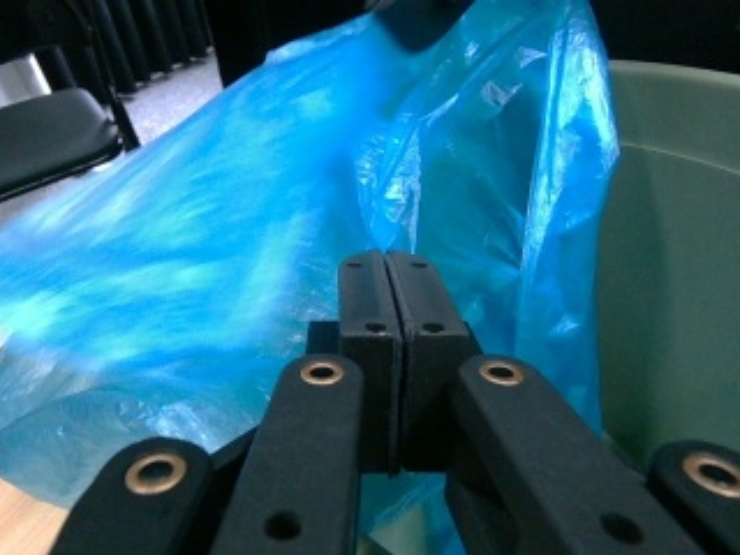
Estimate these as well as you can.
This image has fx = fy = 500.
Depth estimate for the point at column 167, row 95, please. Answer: ~2150 millimeters
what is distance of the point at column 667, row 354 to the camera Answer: ~258 millimeters
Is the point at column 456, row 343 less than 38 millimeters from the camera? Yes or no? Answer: No
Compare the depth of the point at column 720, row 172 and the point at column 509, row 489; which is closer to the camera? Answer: The point at column 509, row 489
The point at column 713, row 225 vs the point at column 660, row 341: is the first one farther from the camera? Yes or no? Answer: No
